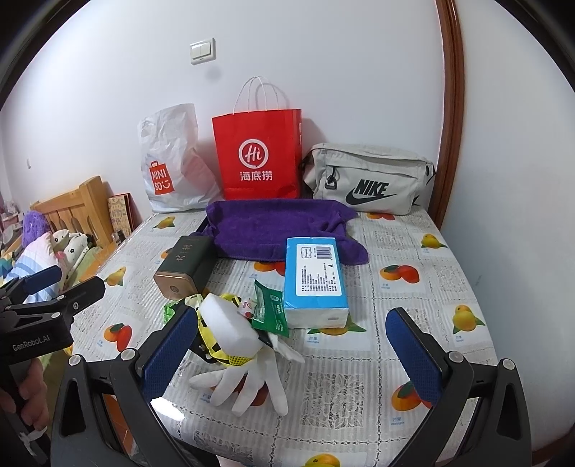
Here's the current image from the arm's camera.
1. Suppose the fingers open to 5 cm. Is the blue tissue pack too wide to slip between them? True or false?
True
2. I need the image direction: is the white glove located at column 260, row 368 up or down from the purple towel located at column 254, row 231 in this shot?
Down
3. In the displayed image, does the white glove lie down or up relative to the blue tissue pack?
Down
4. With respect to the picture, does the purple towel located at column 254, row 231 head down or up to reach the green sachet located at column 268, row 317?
Down
